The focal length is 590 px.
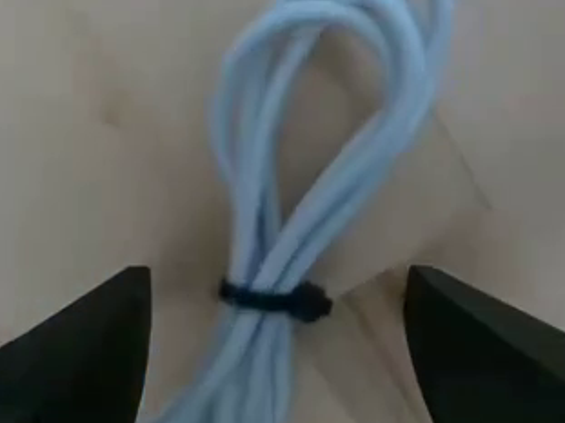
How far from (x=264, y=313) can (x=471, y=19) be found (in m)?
0.063

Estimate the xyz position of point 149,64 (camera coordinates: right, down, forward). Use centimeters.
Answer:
(-2.4, -2.6, 10.1)

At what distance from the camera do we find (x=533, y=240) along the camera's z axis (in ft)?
0.375

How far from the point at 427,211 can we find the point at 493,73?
0.027 metres

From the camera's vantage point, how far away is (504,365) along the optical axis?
77 mm

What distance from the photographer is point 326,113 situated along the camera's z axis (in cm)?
10.6

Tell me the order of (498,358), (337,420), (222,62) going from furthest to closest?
(337,420), (222,62), (498,358)

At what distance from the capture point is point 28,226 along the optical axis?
0.353ft

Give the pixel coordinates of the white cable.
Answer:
(318, 171)

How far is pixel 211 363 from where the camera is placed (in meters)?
0.111

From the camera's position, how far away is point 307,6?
0.094 meters

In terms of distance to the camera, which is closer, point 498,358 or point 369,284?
point 498,358

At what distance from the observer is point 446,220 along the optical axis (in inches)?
4.41

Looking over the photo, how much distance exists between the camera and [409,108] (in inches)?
3.87

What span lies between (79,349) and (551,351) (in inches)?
2.27

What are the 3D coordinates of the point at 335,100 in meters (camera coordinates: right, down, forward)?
(0.009, -0.020, 0.105)

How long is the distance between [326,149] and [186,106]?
2.6 centimetres

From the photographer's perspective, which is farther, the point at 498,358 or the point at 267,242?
the point at 267,242
